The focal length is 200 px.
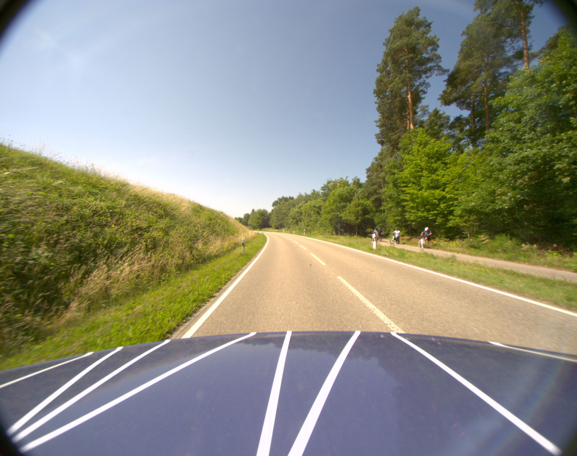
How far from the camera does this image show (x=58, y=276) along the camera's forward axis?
14.2 ft

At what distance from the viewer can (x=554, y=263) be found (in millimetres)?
8877

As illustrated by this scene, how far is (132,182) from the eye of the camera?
38.0 feet

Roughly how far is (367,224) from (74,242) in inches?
1464

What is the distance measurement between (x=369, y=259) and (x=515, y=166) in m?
6.93

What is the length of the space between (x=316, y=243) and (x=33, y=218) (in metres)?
17.5

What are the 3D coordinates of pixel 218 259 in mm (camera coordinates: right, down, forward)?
(-3946, 1580, 11168)

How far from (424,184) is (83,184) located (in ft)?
72.7

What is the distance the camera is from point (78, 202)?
689cm

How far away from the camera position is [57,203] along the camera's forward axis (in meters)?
5.78

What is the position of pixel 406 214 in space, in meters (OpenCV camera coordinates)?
(12.33, -1.63, 21.35)

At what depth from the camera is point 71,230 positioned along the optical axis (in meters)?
5.77

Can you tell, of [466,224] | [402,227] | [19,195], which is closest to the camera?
[19,195]

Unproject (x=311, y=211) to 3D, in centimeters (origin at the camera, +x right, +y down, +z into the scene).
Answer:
(625, -538, 5809)

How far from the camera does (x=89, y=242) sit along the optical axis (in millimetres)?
5675

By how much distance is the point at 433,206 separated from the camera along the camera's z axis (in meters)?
17.8

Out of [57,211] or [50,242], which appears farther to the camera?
[57,211]

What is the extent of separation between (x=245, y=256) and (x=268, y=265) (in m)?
2.38

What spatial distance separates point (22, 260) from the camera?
13.5 ft

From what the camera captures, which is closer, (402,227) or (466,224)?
(466,224)

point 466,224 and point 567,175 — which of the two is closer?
point 567,175

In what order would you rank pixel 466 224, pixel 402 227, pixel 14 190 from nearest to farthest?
pixel 14 190, pixel 466 224, pixel 402 227

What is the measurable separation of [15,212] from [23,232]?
1.00 m
